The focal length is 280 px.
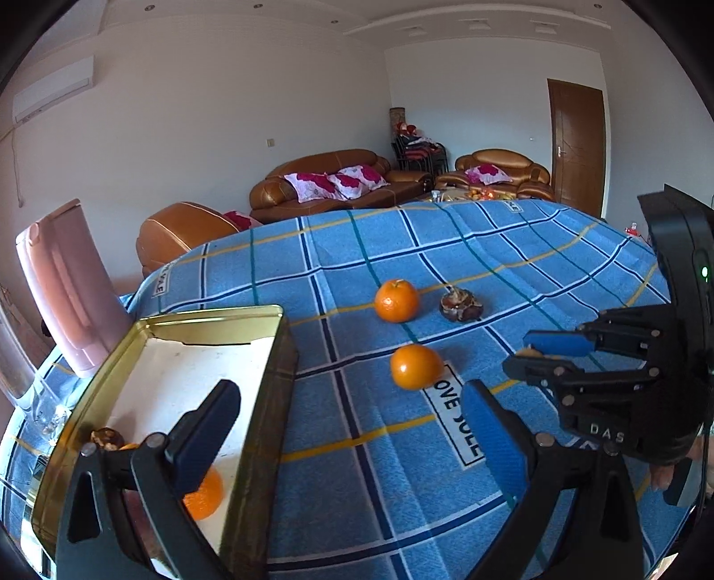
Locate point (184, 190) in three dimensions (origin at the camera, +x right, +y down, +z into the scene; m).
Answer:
(-1.451, -1.011, 1.941)

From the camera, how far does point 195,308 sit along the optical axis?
12.80 inches

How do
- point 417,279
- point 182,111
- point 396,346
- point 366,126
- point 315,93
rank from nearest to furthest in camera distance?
point 396,346 → point 417,279 → point 182,111 → point 315,93 → point 366,126

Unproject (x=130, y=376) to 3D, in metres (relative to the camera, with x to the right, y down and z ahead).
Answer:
(-0.241, 0.078, 0.222)

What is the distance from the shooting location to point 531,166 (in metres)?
2.65

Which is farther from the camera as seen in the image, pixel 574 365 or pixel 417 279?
pixel 417 279

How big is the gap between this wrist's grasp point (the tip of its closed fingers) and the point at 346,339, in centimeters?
13.1

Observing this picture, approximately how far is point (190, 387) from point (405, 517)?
0.21m

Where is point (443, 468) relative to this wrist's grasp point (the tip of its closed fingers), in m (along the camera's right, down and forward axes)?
(0.061, 0.070, 0.014)

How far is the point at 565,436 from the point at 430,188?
11.790 feet

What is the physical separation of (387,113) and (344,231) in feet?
14.31

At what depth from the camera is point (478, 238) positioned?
379 millimetres

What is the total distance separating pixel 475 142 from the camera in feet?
10.41

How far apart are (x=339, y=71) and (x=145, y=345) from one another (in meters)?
3.94

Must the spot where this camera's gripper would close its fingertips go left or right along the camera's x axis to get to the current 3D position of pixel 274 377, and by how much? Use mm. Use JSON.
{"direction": "left", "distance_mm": 52}

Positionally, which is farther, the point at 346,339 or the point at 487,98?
the point at 487,98

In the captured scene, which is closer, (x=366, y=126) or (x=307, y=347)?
(x=307, y=347)

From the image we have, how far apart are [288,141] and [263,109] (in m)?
0.49

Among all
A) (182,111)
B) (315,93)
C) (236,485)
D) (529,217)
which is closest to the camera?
(236,485)

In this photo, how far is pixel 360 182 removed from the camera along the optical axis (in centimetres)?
259.0

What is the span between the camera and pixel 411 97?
3315 mm

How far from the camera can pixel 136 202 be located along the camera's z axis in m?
1.63

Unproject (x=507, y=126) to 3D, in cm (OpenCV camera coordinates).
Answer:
(224.1, -253.6, 276.8)

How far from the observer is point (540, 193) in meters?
2.41

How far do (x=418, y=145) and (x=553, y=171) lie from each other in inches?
80.75

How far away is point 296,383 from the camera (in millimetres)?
228

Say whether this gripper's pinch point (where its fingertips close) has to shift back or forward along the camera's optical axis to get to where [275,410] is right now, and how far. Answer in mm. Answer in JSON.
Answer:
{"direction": "forward", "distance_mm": 44}
